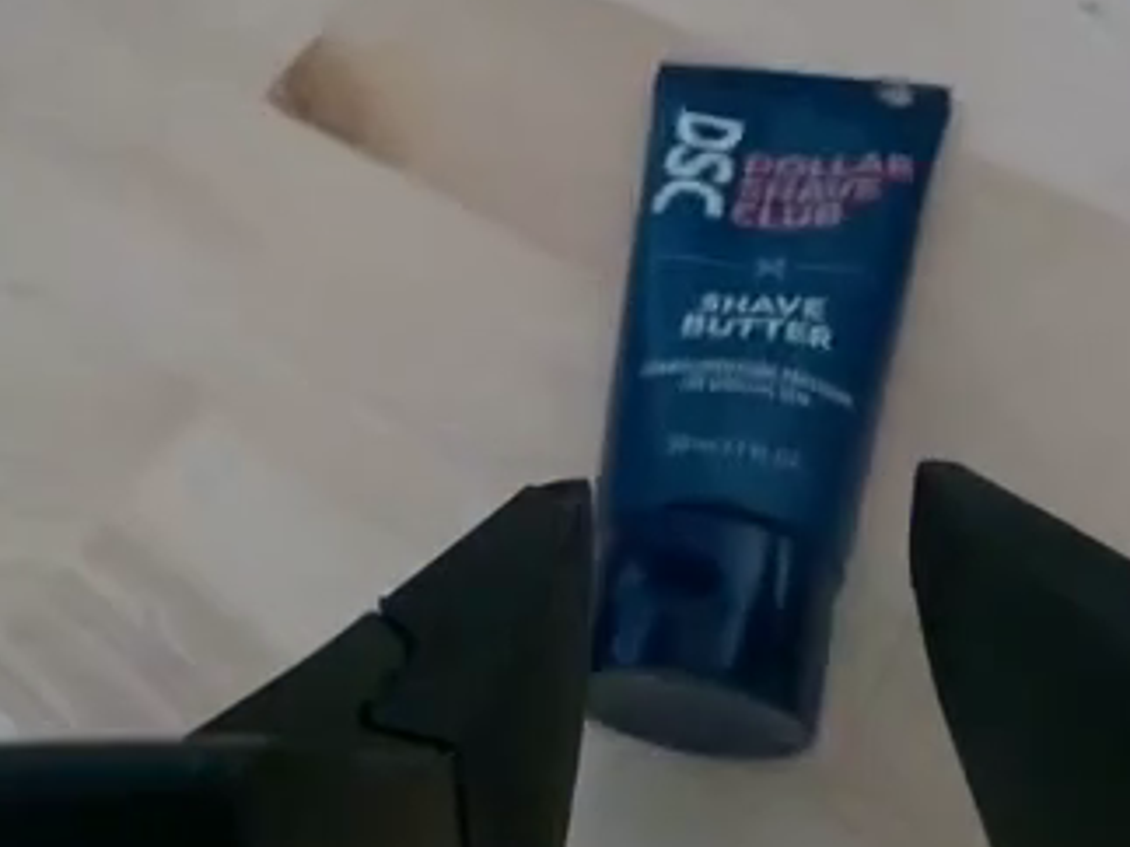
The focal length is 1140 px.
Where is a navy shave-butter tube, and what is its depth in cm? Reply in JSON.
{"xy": [788, 155], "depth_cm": 15.6}
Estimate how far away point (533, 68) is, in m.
0.19
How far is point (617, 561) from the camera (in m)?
0.12
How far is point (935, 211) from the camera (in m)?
0.17
